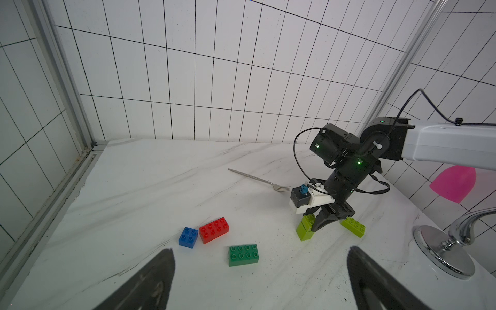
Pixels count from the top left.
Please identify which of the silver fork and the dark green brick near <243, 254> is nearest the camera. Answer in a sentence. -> The dark green brick is the nearer one.
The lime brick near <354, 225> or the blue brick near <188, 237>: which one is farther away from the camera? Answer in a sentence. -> The farther one is the lime brick.
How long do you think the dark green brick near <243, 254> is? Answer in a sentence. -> It's about 0.063 m long.
